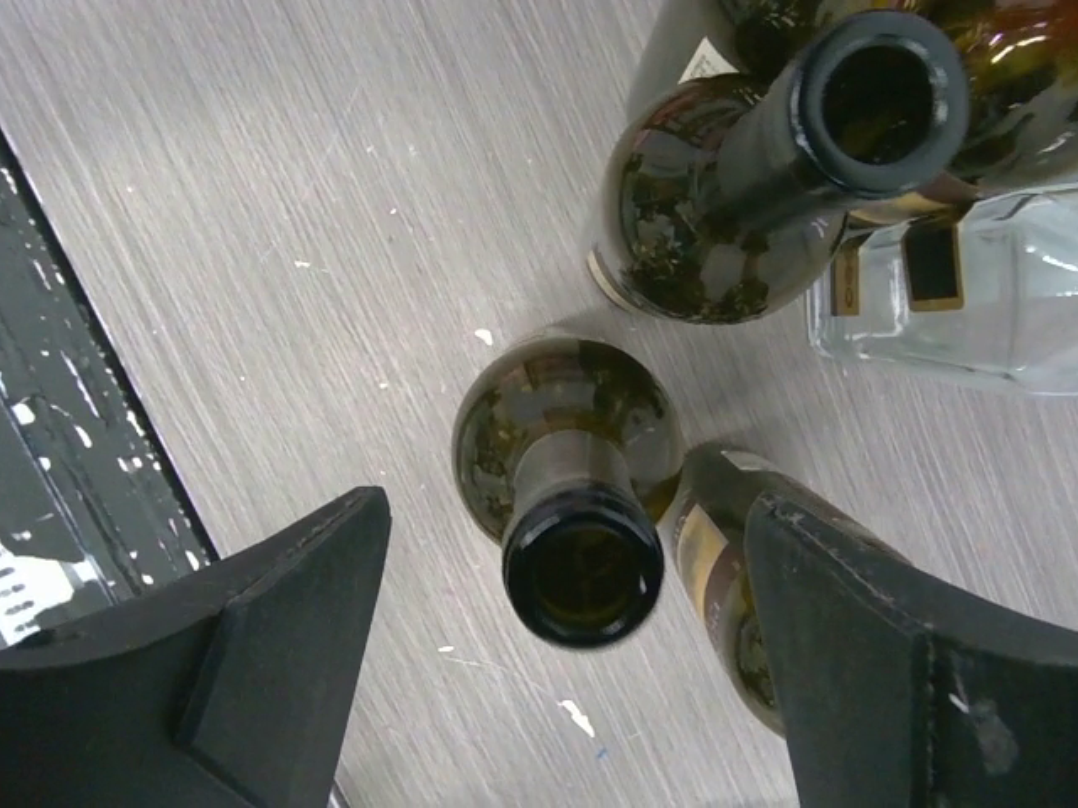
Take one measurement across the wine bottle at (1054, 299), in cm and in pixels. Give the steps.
True size ~ 6.2 cm
Endpoints: (1054, 187), (1054, 394)
Size in pixels = 394 - 187 = 207 px
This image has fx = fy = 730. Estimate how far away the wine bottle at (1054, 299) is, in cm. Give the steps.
Depth = focal length * true size / size in pixels = 730 * 6.2 / 207 = 21.9 cm
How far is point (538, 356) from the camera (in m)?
0.224
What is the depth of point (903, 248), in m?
0.288
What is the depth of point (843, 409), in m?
0.418
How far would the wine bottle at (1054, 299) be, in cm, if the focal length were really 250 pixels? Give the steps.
Depth = focal length * true size / size in pixels = 250 * 6.2 / 207 = 7.5 cm
